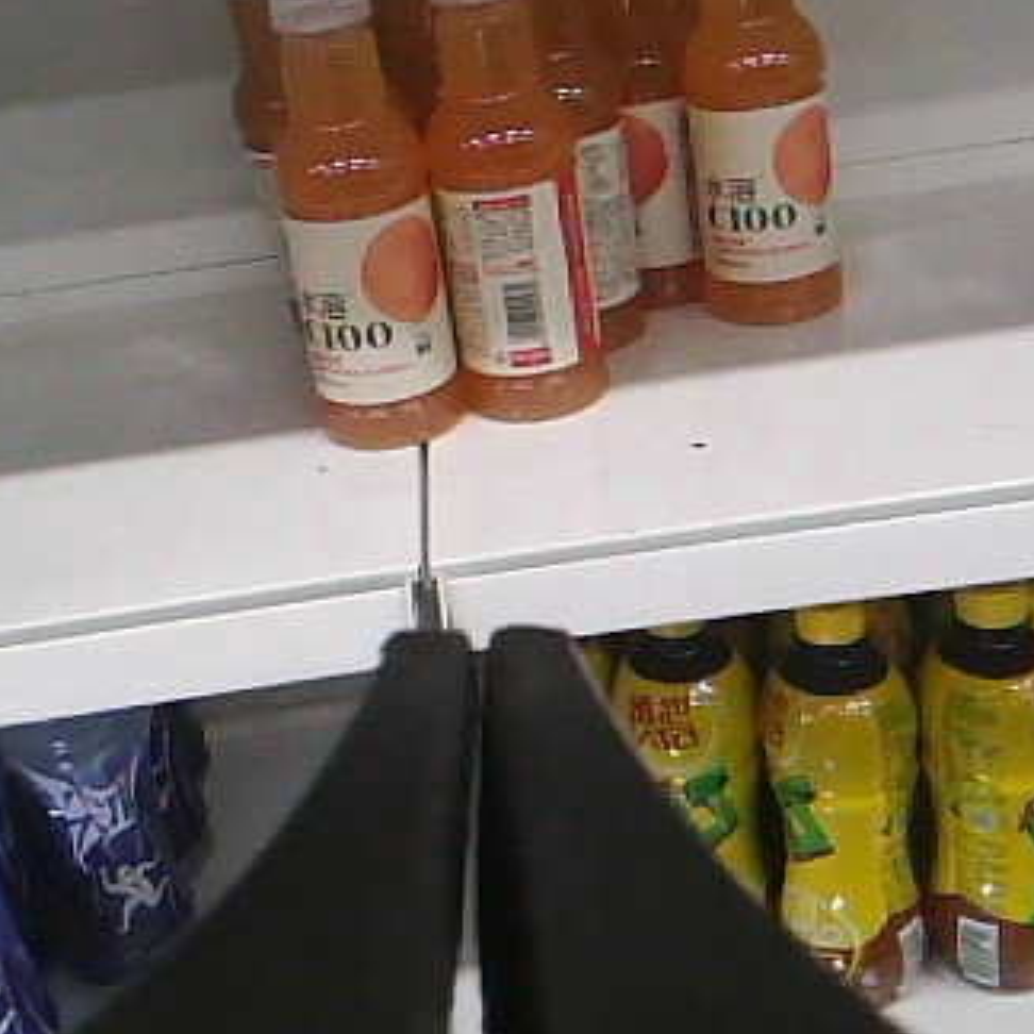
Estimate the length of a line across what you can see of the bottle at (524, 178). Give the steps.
Physical size ~ 5.7 cm
Edges: (435, 191), (574, 172)
Apparent size = sqrt((574 - 435)**2 + (191 - 172)**2) = 140 px
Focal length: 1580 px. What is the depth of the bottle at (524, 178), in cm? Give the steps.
Depth = focal length * physical size / apparent size = 1580 * 5.7 / 140 = 64.3 cm
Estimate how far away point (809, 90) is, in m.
0.698
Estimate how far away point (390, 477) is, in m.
0.647
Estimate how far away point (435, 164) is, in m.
0.644
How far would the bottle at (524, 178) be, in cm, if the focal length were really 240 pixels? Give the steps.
Depth = focal length * physical size / apparent size = 240 * 5.7 / 140 = 9.8 cm
